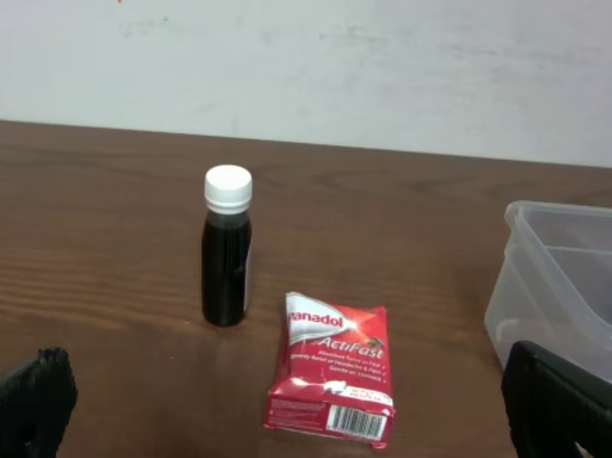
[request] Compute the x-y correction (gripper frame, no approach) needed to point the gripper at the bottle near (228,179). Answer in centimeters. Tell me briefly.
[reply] It's 3.0 cm to the left and 3.6 cm down.
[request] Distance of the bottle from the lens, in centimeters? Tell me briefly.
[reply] Estimated at 28.0 cm.
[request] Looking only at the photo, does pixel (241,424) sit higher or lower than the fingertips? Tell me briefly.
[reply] Pixel (241,424) is lower in the photo.
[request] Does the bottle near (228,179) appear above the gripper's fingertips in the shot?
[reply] Yes.
